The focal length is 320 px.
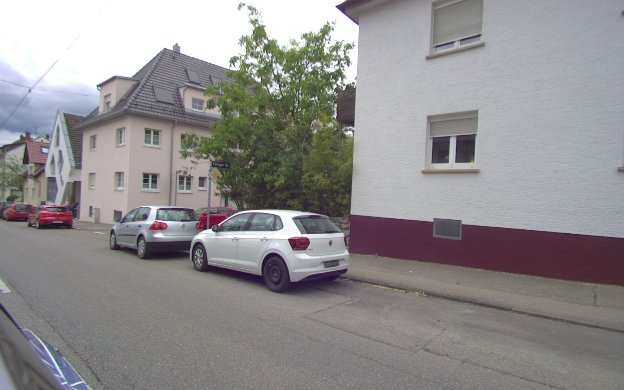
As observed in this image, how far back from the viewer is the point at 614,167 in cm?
606

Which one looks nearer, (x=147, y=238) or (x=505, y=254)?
(x=505, y=254)

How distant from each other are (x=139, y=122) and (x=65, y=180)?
16.0 metres

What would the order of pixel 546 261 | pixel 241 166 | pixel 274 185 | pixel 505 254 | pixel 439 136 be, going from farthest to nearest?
1. pixel 241 166
2. pixel 274 185
3. pixel 439 136
4. pixel 505 254
5. pixel 546 261

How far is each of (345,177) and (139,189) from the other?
1659 centimetres

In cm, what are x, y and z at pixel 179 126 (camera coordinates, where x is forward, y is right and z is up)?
(2291, -904, 463)

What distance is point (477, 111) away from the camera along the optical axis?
307 inches

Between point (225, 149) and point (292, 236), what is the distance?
8.65 meters

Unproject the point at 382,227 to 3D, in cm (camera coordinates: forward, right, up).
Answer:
(912, 212, -90)

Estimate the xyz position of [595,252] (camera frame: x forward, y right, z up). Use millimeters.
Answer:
(6202, 5512, -1087)

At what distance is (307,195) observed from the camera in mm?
11451

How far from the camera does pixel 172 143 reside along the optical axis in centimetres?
2258

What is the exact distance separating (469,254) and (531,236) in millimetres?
1326

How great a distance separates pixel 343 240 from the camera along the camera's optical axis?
6.26 m

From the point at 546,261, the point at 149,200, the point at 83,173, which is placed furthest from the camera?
the point at 83,173

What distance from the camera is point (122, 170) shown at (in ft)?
70.2

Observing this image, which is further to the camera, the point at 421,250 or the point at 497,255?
the point at 421,250

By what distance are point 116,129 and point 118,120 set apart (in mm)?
698

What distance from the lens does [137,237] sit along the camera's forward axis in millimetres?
8966

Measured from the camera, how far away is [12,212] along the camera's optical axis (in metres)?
26.6

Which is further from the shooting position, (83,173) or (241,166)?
(83,173)

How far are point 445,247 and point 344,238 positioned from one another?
126 inches

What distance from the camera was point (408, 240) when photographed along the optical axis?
340 inches
